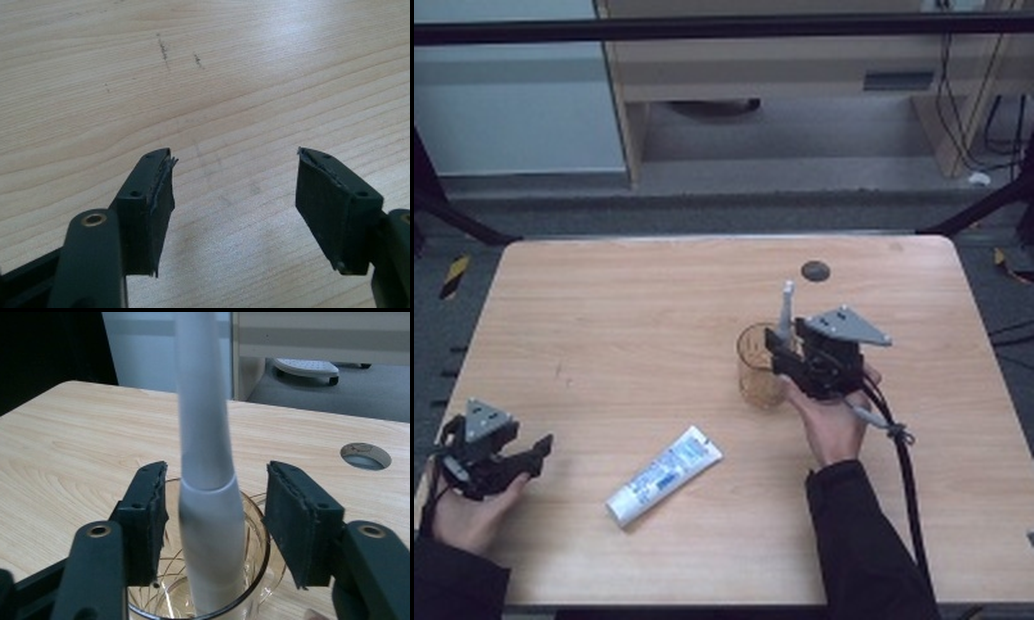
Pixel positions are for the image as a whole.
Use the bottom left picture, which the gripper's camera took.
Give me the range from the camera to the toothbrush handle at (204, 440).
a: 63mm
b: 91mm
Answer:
b
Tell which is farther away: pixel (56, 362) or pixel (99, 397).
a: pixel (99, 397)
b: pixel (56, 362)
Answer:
b
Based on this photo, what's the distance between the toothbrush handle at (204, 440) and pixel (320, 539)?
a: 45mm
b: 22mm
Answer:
a
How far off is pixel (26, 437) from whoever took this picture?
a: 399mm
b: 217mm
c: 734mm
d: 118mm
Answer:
a
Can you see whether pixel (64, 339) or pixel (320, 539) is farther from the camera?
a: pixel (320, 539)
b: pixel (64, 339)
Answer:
b
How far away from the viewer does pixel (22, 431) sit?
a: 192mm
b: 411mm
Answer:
b
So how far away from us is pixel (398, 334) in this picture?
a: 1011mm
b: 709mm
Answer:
a
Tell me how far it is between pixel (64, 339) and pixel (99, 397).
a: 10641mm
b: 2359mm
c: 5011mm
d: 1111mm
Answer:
d
